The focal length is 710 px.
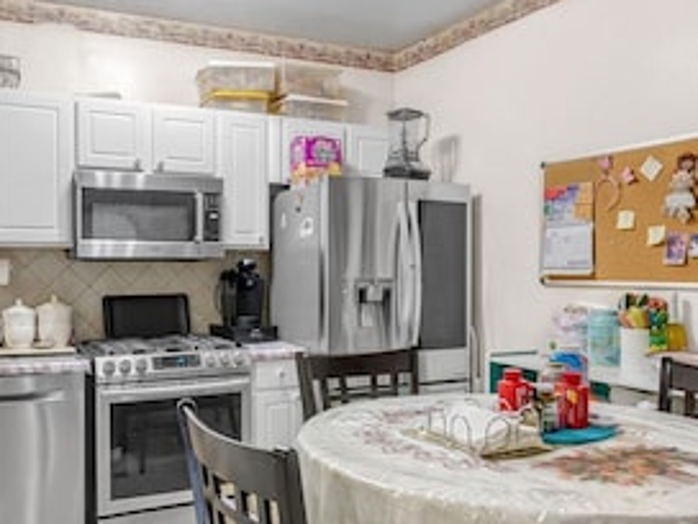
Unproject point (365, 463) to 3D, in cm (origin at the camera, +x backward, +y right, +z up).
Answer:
(-157, 3, -44)

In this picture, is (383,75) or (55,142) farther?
(383,75)

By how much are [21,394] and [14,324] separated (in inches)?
16.6

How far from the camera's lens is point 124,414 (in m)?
3.20

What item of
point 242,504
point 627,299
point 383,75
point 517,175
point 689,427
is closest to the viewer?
point 242,504

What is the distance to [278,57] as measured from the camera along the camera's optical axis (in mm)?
4450

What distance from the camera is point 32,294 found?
3.64 metres

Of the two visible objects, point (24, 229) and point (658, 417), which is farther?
point (24, 229)

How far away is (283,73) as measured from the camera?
13.7 ft

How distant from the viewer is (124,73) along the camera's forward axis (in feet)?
12.9

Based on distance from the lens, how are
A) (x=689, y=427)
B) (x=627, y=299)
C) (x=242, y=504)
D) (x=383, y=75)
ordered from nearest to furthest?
(x=242, y=504), (x=689, y=427), (x=627, y=299), (x=383, y=75)

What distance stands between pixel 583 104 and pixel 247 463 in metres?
2.86

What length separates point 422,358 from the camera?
4.02 metres

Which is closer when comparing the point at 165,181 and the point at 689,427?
the point at 689,427

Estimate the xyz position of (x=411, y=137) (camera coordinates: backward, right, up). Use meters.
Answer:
(-4.56, 0.38, 0.80)

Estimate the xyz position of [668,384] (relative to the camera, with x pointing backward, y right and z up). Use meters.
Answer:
(-2.39, 1.01, -0.39)

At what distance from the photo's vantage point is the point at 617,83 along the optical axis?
3.39m

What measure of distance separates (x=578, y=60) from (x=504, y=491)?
2.73 meters

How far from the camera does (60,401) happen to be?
3.09 m

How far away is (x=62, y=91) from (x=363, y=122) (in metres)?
1.95

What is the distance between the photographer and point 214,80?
3.98m

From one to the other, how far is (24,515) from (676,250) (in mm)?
3041

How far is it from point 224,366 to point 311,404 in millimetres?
1259
